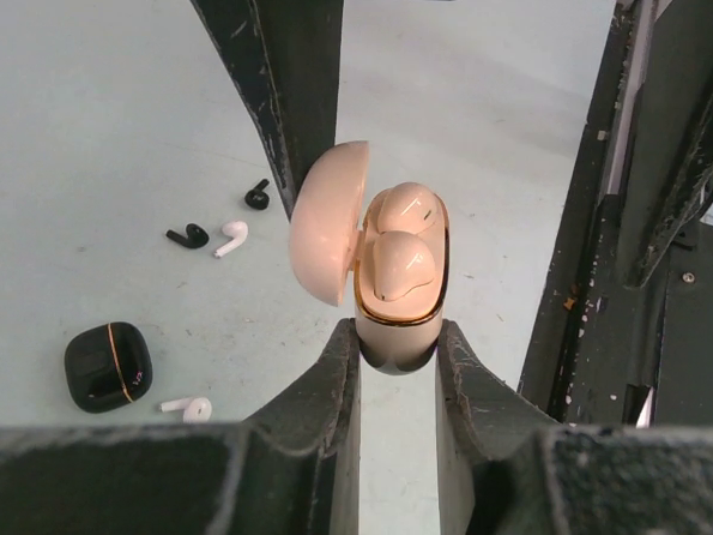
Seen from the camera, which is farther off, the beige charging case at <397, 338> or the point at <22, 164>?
point at <22, 164>
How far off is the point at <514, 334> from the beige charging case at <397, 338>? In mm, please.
270
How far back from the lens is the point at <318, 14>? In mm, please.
135
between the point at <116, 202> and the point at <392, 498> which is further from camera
point at <116, 202>
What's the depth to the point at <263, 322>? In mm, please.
361
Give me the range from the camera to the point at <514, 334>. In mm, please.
365
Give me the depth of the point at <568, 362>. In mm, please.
355
